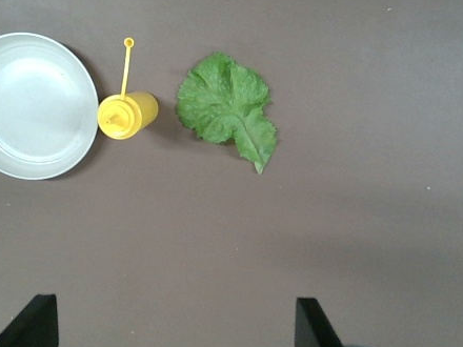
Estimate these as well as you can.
measured depth of the green lettuce leaf at x=226, y=107:
54.8cm
Euclidean distance to the yellow squeeze bottle at x=124, y=113 from fingertips:
28.2cm
the green lettuce leaf at x=226, y=107 vert. offset from the gripper's centerline, wrist cam:
up 8.2cm
the green lettuce leaf at x=226, y=107 horizontal side vs hand:
right
